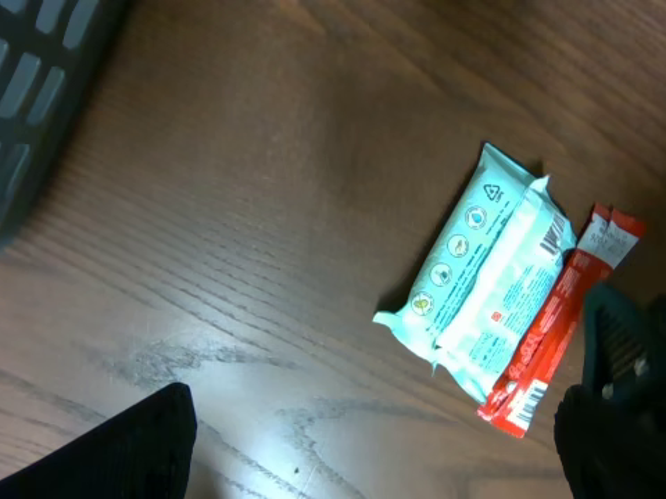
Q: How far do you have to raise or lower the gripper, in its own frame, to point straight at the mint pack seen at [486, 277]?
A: Down 53 millimetres.
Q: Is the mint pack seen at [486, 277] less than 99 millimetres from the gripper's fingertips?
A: No.
